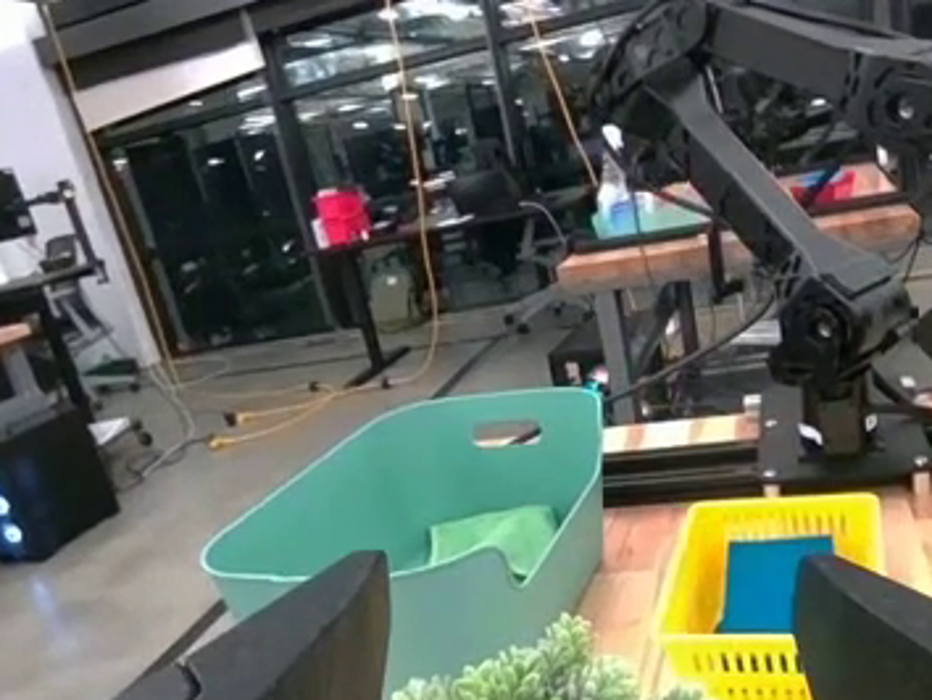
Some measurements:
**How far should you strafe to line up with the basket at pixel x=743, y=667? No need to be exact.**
right: 10 centimetres

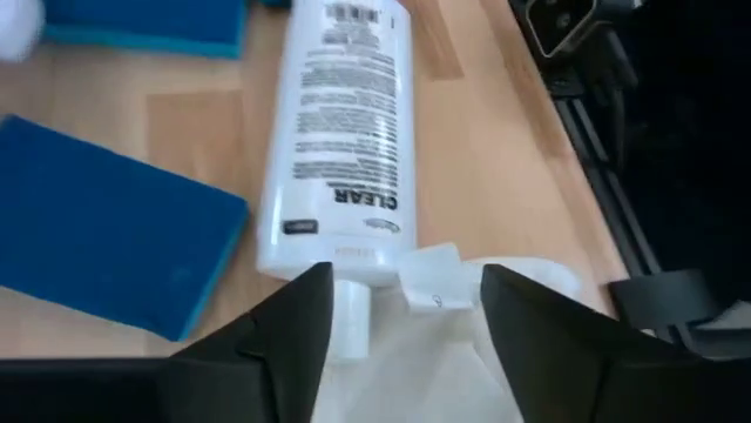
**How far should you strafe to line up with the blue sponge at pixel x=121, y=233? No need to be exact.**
left: 11 centimetres

